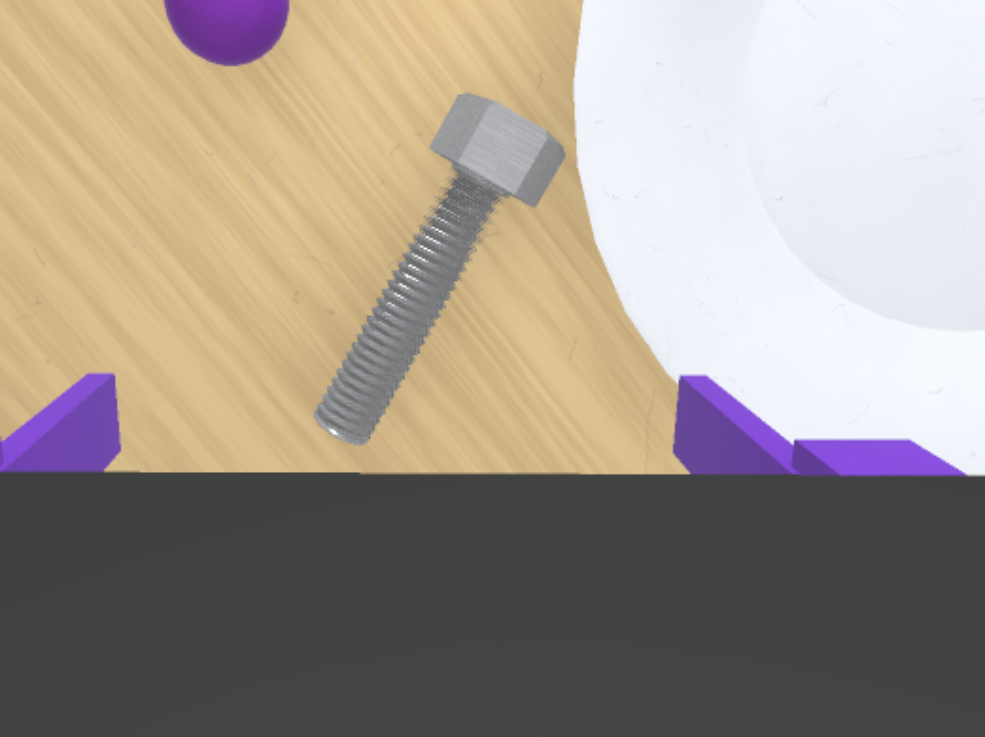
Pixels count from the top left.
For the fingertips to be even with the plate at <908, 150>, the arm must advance 10.7cm.
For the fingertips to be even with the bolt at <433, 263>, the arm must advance 9.1cm.
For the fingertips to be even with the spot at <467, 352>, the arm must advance 11.2cm.
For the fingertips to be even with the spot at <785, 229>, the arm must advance 10.7cm.
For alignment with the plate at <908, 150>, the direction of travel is right.
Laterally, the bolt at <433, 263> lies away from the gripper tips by 1.1cm right.
